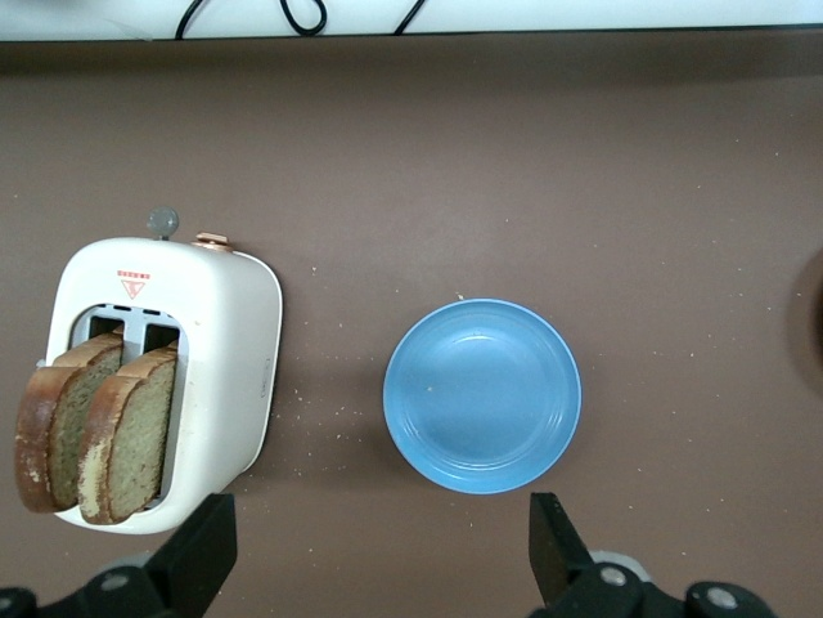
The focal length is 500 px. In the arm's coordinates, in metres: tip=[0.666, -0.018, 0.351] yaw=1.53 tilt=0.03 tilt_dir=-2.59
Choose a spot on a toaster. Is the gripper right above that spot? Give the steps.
Toaster: at (203, 295)
Going straight down, the gripper lands at: (411, 353)
Offset right in the picture ≈ -0.147 m
Offset up in the picture ≈ 0.066 m
Picture right, in the arm's axes = (cos(yaw), sin(yaw)) = (cos(1.53), sin(1.53)) = (0.041, 0.999)
Picture up, in the arm's axes = (-sin(yaw), cos(yaw)) = (-0.999, 0.041)
Move = offset right * picture right + offset up * picture up = -0.147 * (0.041, 0.999) + 0.066 * (-0.999, 0.041) = (-0.072, -0.144) m
Target = tip + move = (0.666, -0.018) + (-0.072, -0.144) = (0.594, -0.162) m
Distance to move = sqrt((-0.072)^2 + (-0.144)^2) = 0.161 m
Lined up (within 0.02 m)? 0.161 >= 0.02, so no
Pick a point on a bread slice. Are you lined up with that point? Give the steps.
Bread slice: at (53, 412)
Going straight down, the gripper lands at: (411, 353)
Offset right in the picture ≈ -0.211 m
Offset up in the picture ≈ -0.002 m
Picture right, in the arm's axes = (cos(yaw), sin(yaw)) = (cos(1.53), sin(1.53)) = (0.041, 0.999)
Picture up, in the arm's axes = (-sin(yaw), cos(yaw)) = (-0.999, 0.041)
Move = offset right * picture right + offset up * picture up = -0.211 * (0.041, 0.999) + (-0.002) * (-0.999, 0.041) = (-0.007, -0.211) m
Target = tip + move = (0.666, -0.018) + (-0.007, -0.211) = (0.659, -0.229) m
Distance to move = sqrt((-0.007)^2 + (-0.211)^2) = 0.211 m
Lined up (within 0.02 m)? 0.211 >= 0.02, so no
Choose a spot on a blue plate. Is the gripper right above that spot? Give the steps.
Blue plate: at (481, 386)
Going straight down, the gripper lands at: (411, 353)
Offset right in the picture ≈ 0.072 m
Offset up in the picture ≈ -0.036 m
Picture right, in the arm's axes = (cos(yaw), sin(yaw)) = (cos(1.53), sin(1.53)) = (0.041, 0.999)
Picture up, in the arm's axes = (-sin(yaw), cos(yaw)) = (-0.999, 0.041)
Move = offset right * picture right + offset up * picture up = 0.072 * (0.041, 0.999) + (-0.036) * (-0.999, 0.041) = (0.039, 0.070) m
Target = tip + move = (0.666, -0.018) + (0.039, 0.070) = (0.705, 0.052) m
Distance to move = sqrt(0.039^2 + 0.070^2) = 0.080 m
Lined up (within 0.02 m)? 0.080 >= 0.02, so no
